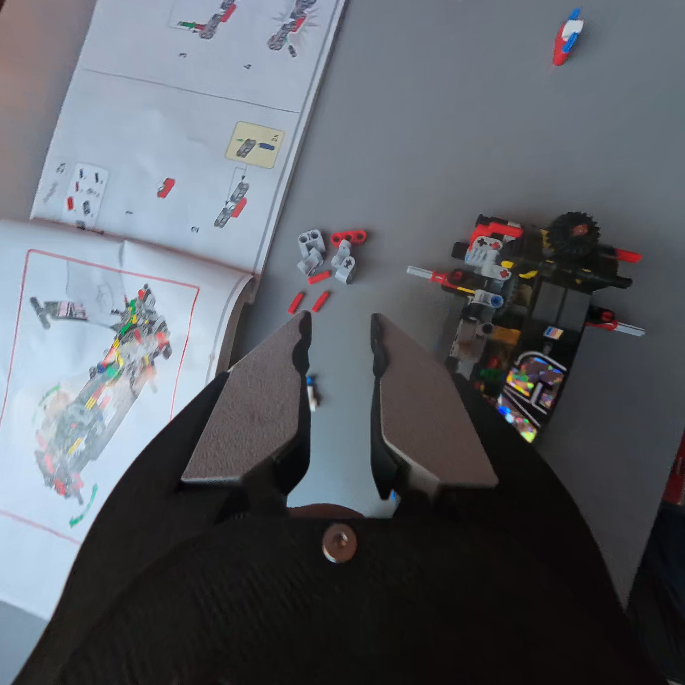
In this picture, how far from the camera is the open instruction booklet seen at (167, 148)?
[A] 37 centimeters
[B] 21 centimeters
[B]

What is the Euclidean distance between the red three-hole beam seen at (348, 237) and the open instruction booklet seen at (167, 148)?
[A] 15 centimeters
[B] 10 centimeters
[A]

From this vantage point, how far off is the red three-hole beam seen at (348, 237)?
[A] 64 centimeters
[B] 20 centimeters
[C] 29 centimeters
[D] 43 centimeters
[B]

